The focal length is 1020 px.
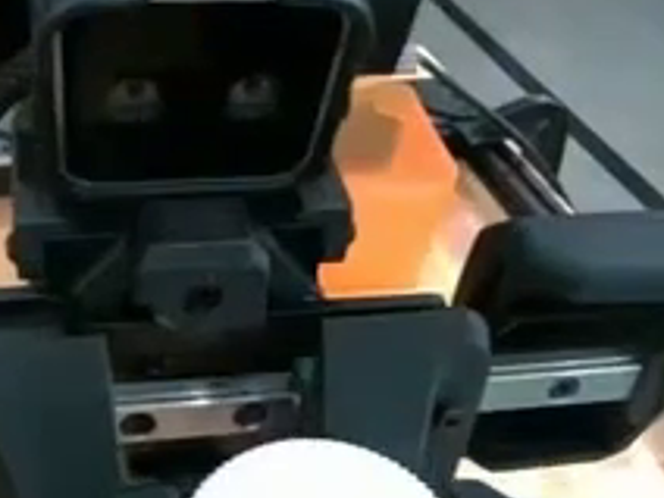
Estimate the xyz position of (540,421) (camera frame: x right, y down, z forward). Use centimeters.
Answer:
(4.2, 3.6, 21.1)

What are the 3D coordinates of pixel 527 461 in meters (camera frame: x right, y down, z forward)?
(0.040, 0.045, 0.213)

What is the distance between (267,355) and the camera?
0.175m

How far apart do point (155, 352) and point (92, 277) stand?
0.055ft

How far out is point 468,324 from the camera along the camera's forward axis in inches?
6.27

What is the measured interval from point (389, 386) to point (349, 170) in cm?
42.7

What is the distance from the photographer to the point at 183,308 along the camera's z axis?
16.3 centimetres

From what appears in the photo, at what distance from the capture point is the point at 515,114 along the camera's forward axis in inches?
26.19

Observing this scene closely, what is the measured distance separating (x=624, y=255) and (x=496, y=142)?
1.607 ft

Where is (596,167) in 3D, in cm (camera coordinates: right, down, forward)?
(61.5, -18.5, 250.4)

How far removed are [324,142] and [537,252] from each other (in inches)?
1.60

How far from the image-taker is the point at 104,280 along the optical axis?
16.5 cm

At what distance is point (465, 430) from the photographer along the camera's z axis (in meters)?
0.166

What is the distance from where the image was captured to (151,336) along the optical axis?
0.167 meters

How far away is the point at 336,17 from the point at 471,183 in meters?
0.515

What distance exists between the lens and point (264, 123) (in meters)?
0.164

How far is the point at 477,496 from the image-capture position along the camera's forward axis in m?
0.100
